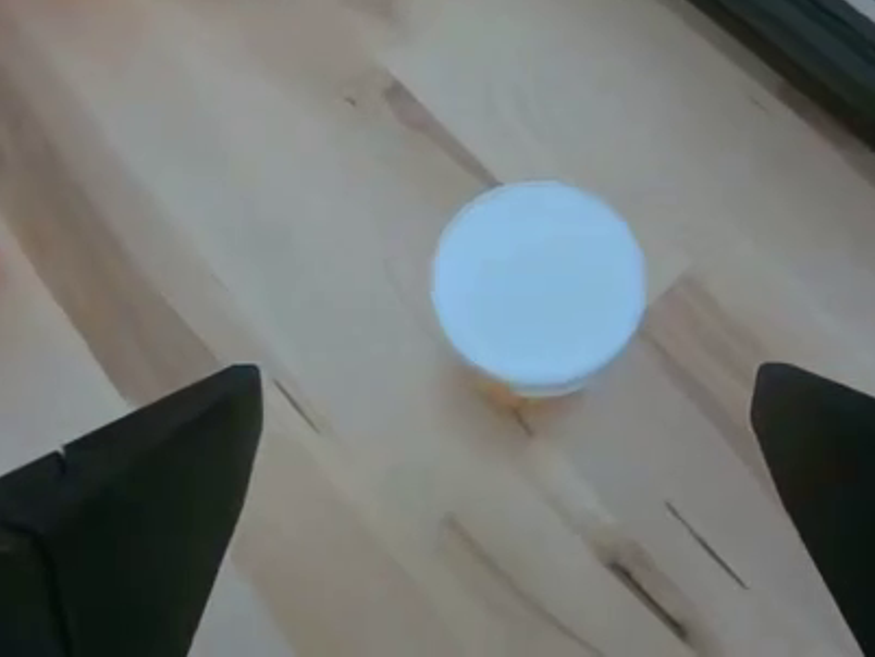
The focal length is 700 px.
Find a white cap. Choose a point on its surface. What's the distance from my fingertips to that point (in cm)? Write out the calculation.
Where the fingertips would meet: at (511, 388), depth ≈ 10.9 cm
White cap: at (538, 283), depth ≈ 14.7 cm
Ahead = object depth - fingertip depth = 14.7 - 10.9 = 3.8 cm
Right of the fingertips ≈ 0.9 cm
Down from the fingertips ≈ -1.5 cm
Distance = √(ahead² + right² + down²) = √(3.8² + 0.9² + (-1.5)²) = 4.2 cm
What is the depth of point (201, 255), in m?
0.23
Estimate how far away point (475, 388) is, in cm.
20.7
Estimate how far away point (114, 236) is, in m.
0.23
